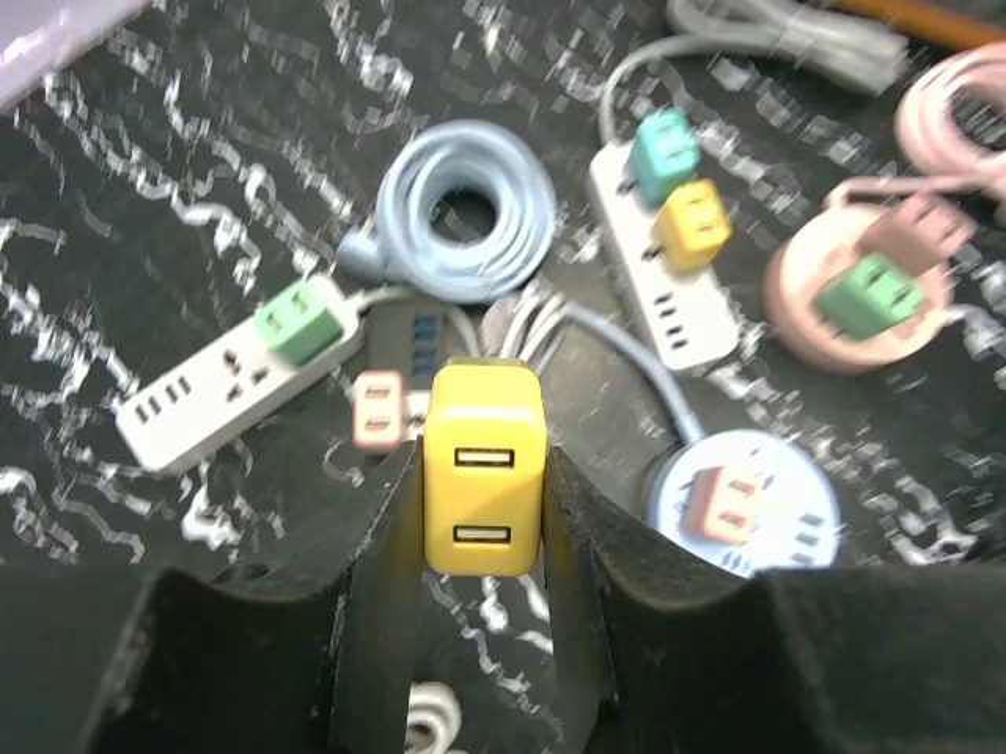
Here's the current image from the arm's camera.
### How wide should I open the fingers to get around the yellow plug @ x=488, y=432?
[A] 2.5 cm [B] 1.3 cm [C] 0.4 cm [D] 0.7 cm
[A]

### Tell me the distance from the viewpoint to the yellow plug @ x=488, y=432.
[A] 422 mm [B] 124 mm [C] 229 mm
[B]

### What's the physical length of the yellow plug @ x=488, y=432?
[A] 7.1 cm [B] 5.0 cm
[B]

